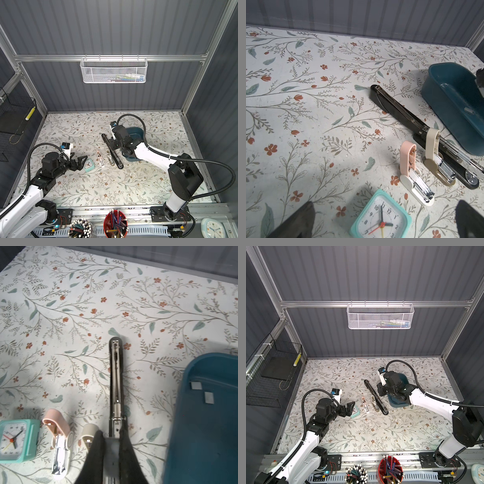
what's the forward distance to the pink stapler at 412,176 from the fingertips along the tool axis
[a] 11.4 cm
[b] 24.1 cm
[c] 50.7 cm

[a]

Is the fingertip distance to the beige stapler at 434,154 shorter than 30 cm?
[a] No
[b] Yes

[b]

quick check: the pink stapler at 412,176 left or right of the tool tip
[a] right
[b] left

[a]

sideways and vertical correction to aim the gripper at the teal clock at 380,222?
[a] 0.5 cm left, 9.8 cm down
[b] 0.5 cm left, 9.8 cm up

[a]

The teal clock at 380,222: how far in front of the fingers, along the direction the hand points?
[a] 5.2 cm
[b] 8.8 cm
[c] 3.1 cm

[a]

